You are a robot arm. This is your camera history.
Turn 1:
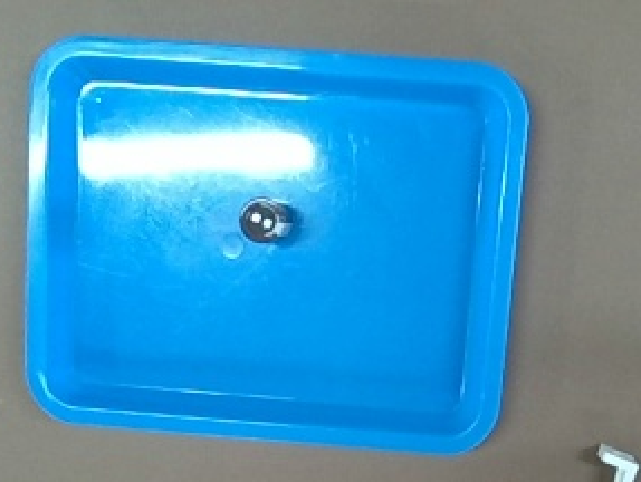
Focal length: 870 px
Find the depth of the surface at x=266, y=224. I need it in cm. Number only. 58.4
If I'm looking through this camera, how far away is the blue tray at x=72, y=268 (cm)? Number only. 63.3
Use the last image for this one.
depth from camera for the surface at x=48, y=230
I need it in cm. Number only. 61.2
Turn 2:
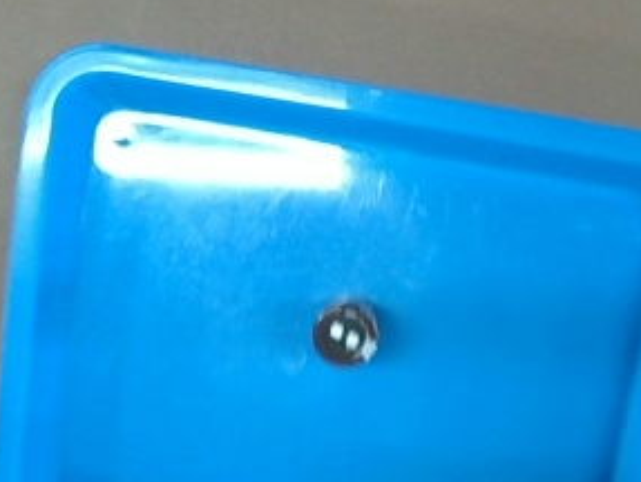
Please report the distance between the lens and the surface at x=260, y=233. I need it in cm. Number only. 43.8
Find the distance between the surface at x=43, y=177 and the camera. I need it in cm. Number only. 41.8
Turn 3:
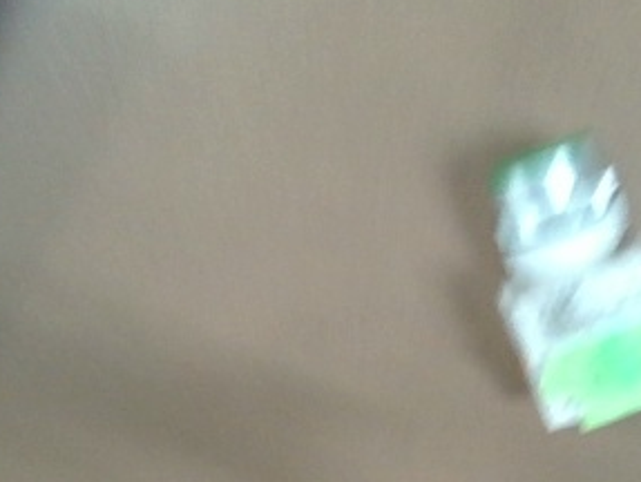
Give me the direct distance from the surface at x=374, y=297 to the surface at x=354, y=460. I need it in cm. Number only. 4.5
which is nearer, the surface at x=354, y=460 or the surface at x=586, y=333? surface at x=586, y=333
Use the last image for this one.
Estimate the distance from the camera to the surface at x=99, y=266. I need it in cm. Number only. 22.8
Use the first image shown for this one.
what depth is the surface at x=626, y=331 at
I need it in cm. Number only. 60.5
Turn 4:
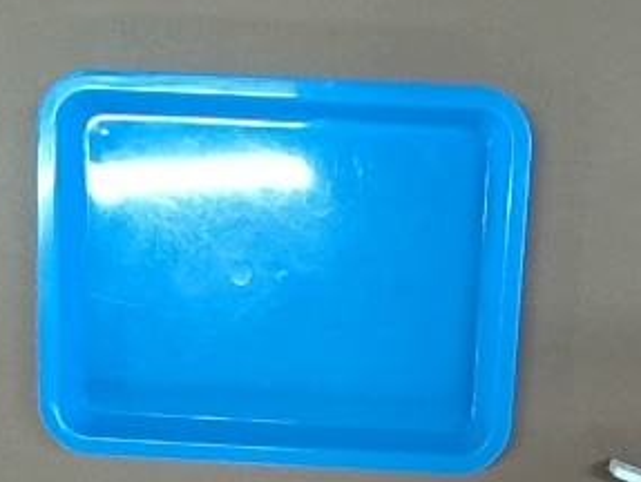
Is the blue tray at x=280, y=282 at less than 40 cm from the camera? nope
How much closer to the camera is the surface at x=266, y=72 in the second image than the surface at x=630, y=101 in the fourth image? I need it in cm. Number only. 19.8
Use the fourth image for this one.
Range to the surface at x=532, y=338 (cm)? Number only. 61.5
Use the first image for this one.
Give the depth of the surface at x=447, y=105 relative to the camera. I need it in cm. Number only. 61.1
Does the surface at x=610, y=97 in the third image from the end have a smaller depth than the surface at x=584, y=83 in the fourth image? yep
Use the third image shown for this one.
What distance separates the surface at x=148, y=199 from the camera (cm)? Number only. 22.6
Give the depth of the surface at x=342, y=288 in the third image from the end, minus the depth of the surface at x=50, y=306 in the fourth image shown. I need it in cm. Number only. -17.7
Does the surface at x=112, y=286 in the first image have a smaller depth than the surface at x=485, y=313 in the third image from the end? nope
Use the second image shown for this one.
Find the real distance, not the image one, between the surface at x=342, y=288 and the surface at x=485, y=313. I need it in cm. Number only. 7.2
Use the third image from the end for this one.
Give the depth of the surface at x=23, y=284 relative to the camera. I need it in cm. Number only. 42.0
